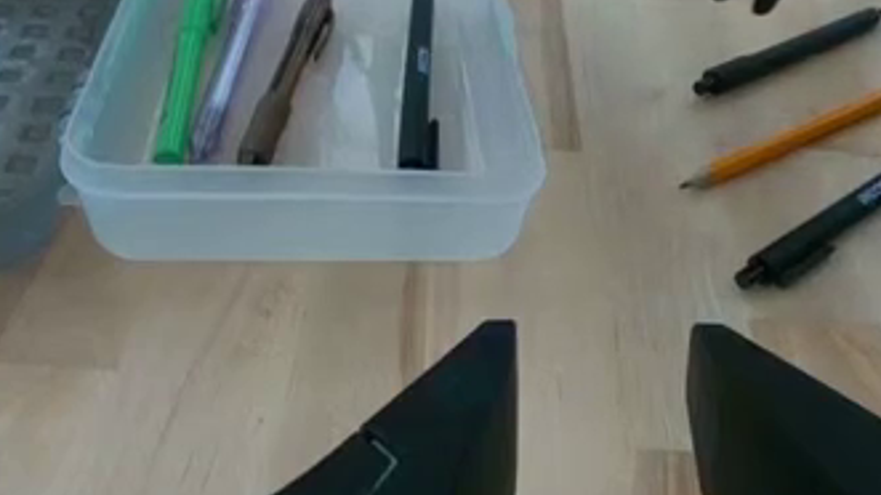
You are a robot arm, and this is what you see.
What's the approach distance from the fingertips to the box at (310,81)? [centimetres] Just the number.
24.3
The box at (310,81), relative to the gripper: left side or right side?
left
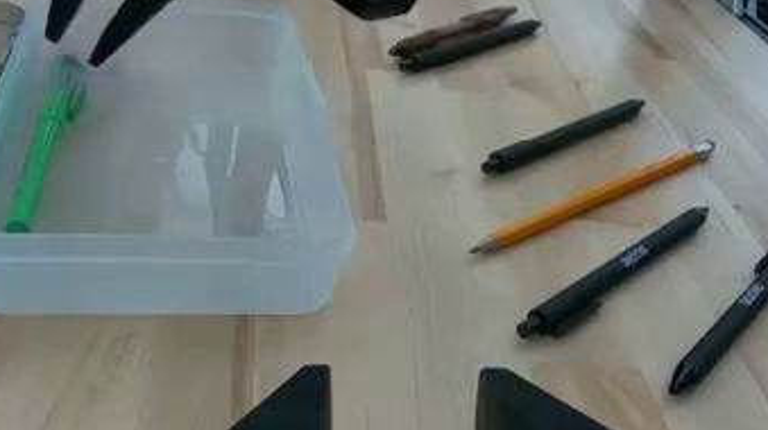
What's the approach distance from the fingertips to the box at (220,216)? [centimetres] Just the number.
21.1
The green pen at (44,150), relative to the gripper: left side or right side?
left
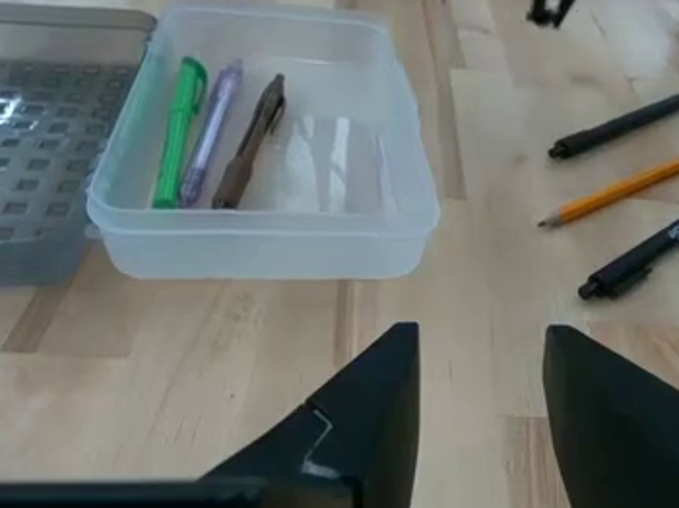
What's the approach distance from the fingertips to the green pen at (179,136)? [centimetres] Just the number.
22.3
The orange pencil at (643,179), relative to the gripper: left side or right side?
right
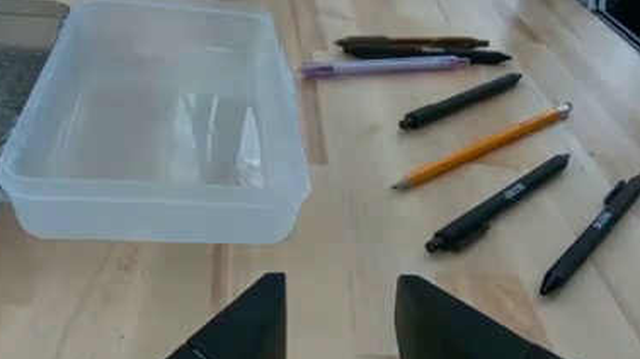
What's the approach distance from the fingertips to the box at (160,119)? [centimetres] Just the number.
24.4
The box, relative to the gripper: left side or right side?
left
